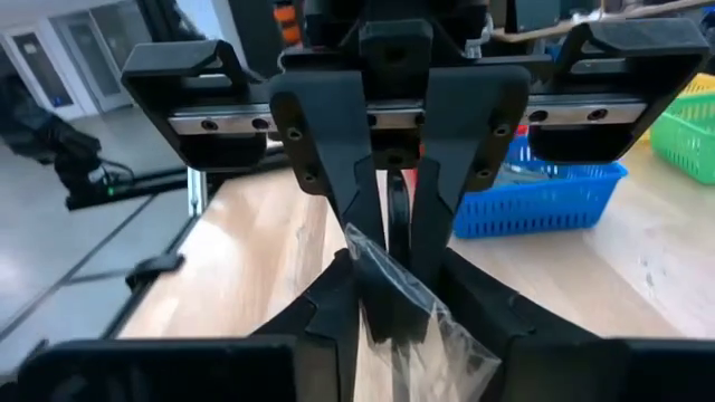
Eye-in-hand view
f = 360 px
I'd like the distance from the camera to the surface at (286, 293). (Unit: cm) 25.8 cm.
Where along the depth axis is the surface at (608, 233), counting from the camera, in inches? 9.9 in.
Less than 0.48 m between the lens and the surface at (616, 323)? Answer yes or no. Yes.
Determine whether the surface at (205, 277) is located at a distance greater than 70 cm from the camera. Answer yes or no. No.
